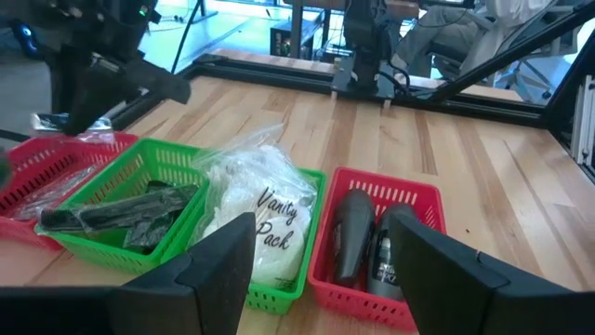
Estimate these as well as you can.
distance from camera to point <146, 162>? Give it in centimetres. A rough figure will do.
37 centimetres
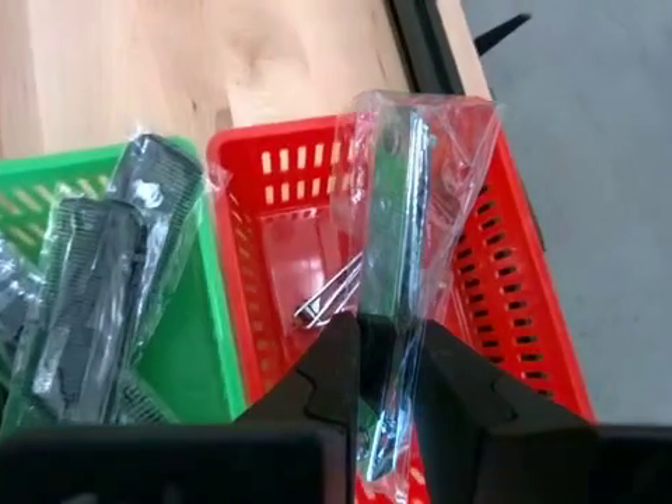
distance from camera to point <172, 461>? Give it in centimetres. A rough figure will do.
4 centimetres
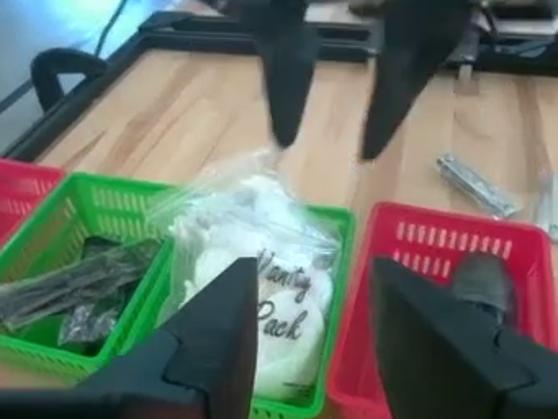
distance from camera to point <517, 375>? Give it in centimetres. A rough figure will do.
6 centimetres
